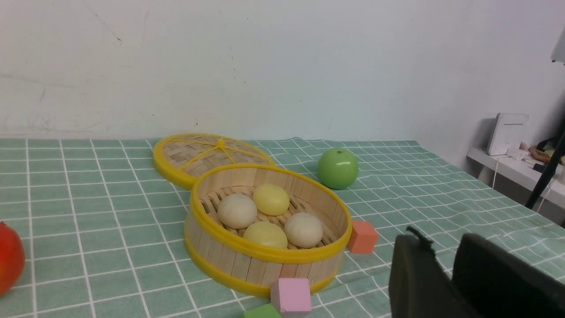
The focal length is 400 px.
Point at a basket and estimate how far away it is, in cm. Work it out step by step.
Pixel: (244, 264)
Endpoints: (190, 210), (343, 253)
Span in pixels = √((343 - 190)² + (253 - 210)²) = 159 px
Physical span ≈ 19.6 cm
Depth = focal length × physical span / span in pixels = 400 × 19.6 / 159 = 49.3 cm
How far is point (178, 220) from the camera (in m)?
0.556
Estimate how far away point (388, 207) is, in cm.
79.3
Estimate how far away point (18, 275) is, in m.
0.363
